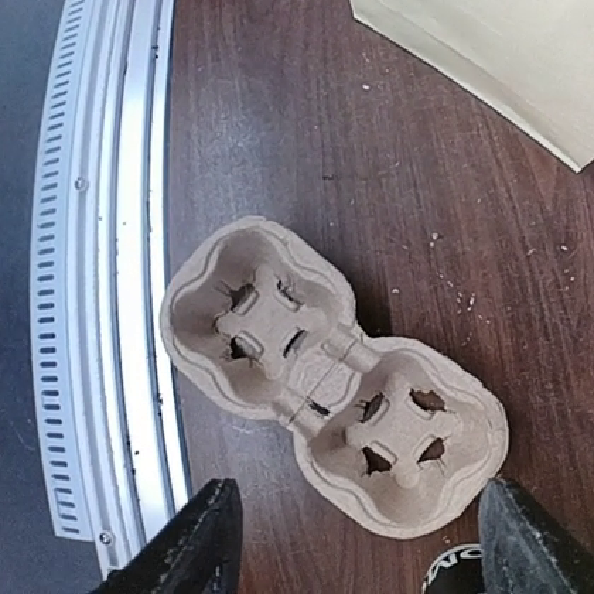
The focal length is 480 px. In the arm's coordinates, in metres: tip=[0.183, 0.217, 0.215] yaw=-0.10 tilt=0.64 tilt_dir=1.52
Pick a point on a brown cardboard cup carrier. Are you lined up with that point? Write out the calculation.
Brown cardboard cup carrier: pixel (399, 434)
Going straight down, the gripper lands at: (374, 411)
Error right in the image ≈ 0.016 m
Error up in the image ≈ -0.015 m
Image right, in the arm's axes = (cos(yaw), sin(yaw)) = (cos(-0.10), sin(-0.10)) = (0.995, -0.100)
Image up, in the arm's axes = (-sin(yaw), cos(yaw)) = (0.100, 0.995)
Move = error right · image right + error up · image up = 0.016 · (0.995, -0.100) + (-0.015) · (0.100, 0.995) = (0.014, -0.017) m
New position = tip + move = (0.183, 0.217) + (0.014, -0.017) = (0.197, 0.200) m
Distance to move = √(0.014² + (-0.017)²) = 0.022 m
Lined up (within 0.02 m)? 0.022 ≥ 0.02, so no
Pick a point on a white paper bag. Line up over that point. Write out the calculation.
White paper bag: pixel (569, 20)
Going straight down, the gripper lands at: (374, 411)
Error right in the image ≈ 0.099 m
Error up in the image ≈ 0.178 m
Image right, in the arm's axes = (cos(yaw), sin(yaw)) = (cos(-0.10), sin(-0.10)) = (0.995, -0.100)
Image up, in the arm's axes = (-sin(yaw), cos(yaw)) = (0.100, 0.995)
Move = error right · image right + error up · image up = 0.099 · (0.995, -0.100) + 0.178 · (0.100, 0.995) = (0.116, 0.167) m
New position = tip + move = (0.183, 0.217) + (0.116, 0.167) = (0.299, 0.384) m
Distance to move = √(0.116² + 0.167²) = 0.203 m
Lined up already (within 0.02 m)? 0.203 ≥ 0.02, so no
